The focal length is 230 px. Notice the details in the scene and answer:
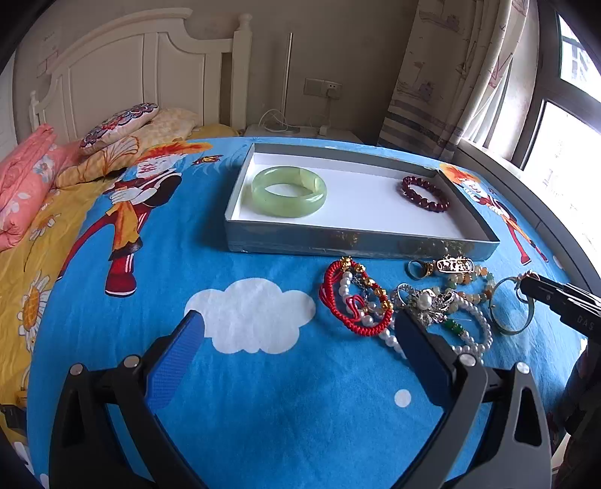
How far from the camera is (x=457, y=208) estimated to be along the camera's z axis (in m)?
0.270

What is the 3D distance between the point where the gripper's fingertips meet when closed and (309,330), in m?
0.024

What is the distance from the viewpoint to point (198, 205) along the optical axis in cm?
22.4

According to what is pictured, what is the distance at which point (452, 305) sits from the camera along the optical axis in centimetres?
15.7

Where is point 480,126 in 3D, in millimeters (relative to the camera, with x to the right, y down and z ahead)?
(649, -434, 554)

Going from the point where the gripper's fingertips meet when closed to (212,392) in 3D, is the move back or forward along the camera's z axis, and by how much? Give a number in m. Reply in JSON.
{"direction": "back", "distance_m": 0.024}

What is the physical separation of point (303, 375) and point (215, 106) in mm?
1107

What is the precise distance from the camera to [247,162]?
248mm

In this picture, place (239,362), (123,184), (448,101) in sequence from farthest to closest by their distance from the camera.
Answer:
(448,101) → (123,184) → (239,362)

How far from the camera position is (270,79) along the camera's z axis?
84.0 centimetres

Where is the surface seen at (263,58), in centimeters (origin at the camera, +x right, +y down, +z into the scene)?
(-16.2, -83.6, 76.4)

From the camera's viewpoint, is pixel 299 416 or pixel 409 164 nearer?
pixel 299 416

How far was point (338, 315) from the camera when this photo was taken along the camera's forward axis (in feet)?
0.460

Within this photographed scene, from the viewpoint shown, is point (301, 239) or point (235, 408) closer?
point (235, 408)

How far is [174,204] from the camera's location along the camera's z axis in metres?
0.222

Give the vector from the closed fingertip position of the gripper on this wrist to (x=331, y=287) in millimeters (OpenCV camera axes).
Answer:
(23, -7, 29)

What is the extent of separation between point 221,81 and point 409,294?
109.7 cm

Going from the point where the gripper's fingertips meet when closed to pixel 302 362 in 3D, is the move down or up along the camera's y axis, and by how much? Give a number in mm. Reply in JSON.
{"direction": "down", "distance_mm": 34}

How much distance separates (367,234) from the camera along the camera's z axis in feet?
0.570

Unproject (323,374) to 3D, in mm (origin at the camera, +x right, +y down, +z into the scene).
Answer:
(14, 76, 123)

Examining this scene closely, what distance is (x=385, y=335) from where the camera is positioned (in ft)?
0.458

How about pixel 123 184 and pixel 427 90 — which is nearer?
pixel 123 184

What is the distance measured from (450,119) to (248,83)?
0.841 metres

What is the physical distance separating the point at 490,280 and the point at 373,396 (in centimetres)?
18.5

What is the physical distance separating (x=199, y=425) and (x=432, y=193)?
384 millimetres

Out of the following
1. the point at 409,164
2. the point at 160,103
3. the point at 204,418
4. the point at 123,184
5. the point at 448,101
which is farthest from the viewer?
the point at 160,103

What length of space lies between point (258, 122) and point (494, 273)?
3.548ft
